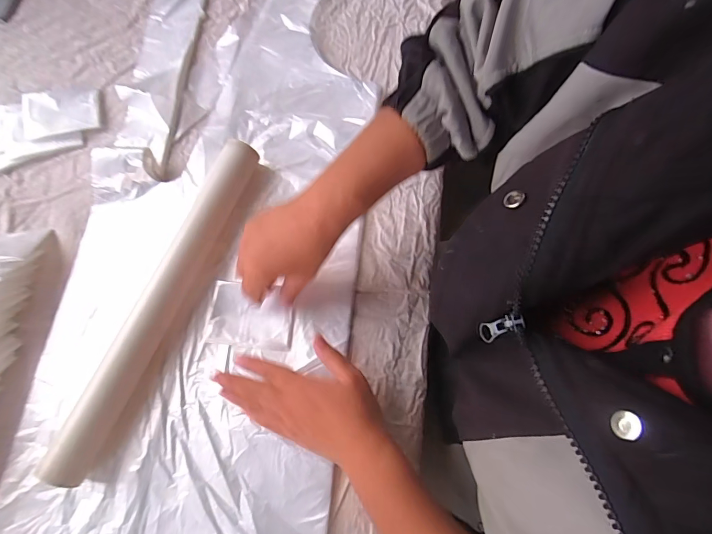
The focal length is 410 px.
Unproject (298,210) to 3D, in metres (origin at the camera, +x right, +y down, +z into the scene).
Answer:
(-0.047, -0.046, 0.330)

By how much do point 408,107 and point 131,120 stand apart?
1.174ft

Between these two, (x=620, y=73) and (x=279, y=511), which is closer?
(x=620, y=73)

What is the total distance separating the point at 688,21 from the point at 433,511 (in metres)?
0.33

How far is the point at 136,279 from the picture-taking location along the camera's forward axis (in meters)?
0.45

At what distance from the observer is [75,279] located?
443 millimetres

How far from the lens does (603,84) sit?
22.2 centimetres

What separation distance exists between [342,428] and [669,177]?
284 mm

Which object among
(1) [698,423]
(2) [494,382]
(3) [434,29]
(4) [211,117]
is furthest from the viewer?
(4) [211,117]

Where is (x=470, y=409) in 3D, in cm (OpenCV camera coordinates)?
(7.9, 9.8, 28.1)

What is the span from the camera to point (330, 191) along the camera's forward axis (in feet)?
1.07

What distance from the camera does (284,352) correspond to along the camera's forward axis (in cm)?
41.1

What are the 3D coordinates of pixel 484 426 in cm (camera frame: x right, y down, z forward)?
(8.3, 10.2, 26.1)

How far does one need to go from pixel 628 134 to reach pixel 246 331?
1.173ft

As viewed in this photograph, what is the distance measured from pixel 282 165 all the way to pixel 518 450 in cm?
37.1

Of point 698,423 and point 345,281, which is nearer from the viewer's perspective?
point 698,423

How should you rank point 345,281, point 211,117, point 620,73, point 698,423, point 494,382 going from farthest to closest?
point 211,117
point 345,281
point 494,382
point 620,73
point 698,423

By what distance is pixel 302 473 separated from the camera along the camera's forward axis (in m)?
0.37

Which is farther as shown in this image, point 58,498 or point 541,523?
point 58,498

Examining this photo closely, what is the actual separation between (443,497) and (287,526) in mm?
214

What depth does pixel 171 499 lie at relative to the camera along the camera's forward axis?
14.59 inches

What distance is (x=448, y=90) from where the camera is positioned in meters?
0.31

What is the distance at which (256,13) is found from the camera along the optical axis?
537mm
